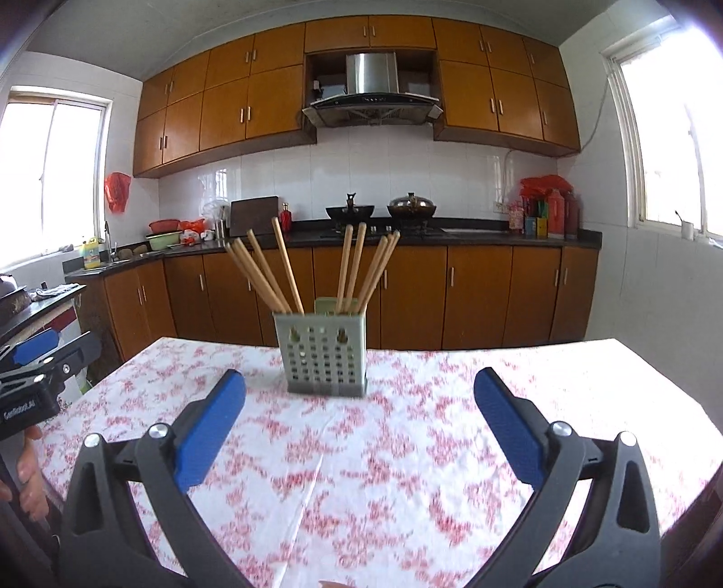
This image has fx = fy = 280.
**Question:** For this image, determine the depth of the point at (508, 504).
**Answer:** approx. 0.20 m

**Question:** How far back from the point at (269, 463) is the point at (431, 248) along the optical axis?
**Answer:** approx. 1.19 m

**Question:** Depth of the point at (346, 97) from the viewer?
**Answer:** approx. 1.35 m

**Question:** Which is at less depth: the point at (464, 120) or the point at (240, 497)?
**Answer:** the point at (240, 497)

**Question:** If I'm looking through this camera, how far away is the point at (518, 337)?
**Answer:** approx. 1.59 m

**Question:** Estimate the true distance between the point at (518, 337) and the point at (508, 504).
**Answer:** approx. 1.64 m

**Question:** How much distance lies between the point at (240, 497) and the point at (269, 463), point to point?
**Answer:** approx. 0.06 m

